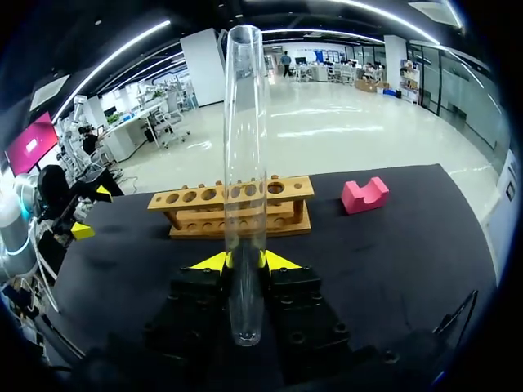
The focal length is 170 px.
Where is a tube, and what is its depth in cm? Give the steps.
Position in the image: (243, 132)
Opposite edges: (225, 185), (265, 185)
Apparent size = 265 − 225 = 40 px
Actual size ≈ 2.0 cm
Depth = focal length × actual size ÷ apparent size = 170 × 2.0 ÷ 40 = 8.5 cm
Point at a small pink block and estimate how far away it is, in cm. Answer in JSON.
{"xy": [358, 199], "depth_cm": 23.4}
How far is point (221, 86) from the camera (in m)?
4.145
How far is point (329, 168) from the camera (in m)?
1.596
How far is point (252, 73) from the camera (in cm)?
7.7
